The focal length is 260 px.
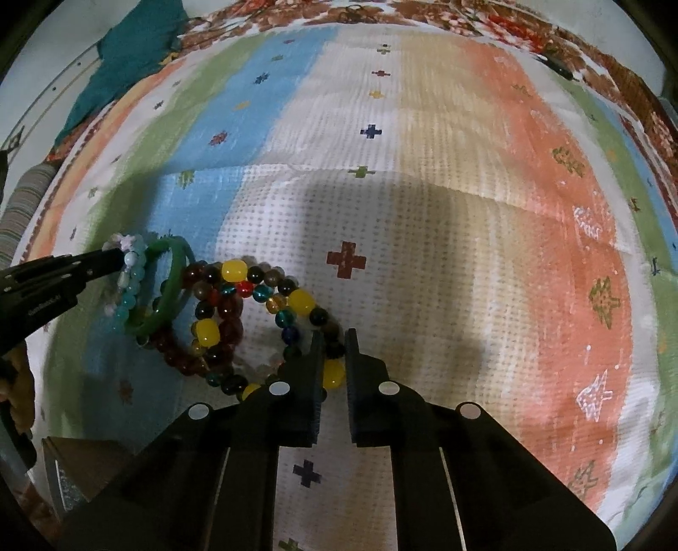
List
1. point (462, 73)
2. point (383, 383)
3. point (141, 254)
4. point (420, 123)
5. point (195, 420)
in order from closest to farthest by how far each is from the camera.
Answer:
point (195, 420)
point (383, 383)
point (141, 254)
point (420, 123)
point (462, 73)

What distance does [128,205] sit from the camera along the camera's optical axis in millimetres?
188

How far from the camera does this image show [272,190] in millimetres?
160

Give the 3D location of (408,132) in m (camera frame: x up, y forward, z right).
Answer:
(0.110, 0.172, 0.053)

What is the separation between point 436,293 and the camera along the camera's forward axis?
12.8cm

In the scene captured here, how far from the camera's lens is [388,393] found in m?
0.076

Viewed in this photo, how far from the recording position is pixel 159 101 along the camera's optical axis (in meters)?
0.270

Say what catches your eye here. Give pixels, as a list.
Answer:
- colourful bracelet (237, 271)

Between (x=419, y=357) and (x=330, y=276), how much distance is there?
0.201 ft

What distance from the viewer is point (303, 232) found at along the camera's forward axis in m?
0.146

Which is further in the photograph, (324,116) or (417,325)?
(324,116)

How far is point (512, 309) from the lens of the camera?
0.396 feet

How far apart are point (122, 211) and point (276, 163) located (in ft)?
0.562

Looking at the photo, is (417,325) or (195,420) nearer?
(195,420)

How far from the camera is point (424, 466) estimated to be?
0.155 ft

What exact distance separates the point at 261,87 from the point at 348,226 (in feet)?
0.739

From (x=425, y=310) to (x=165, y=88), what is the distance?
51.9 cm

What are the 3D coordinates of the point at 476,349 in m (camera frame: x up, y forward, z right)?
(-0.037, 0.117, 0.071)
